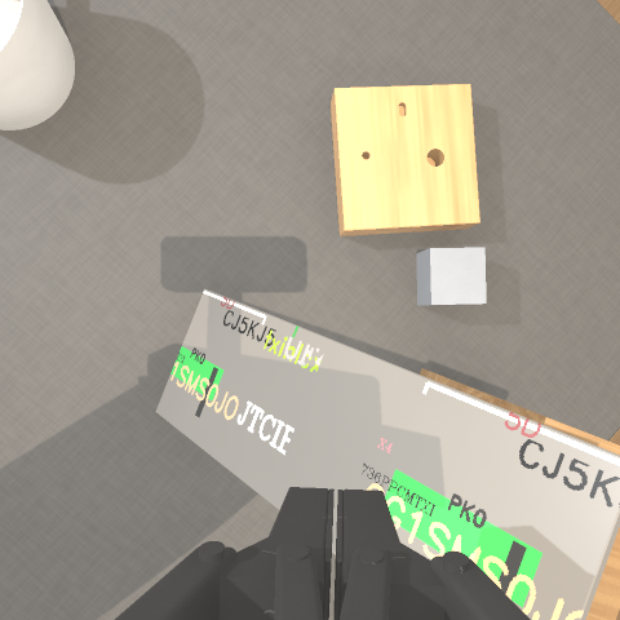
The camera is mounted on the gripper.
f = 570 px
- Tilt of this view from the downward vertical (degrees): 3
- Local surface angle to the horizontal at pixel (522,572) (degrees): 50
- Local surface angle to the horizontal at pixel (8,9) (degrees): 0
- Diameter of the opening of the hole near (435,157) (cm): 1.1
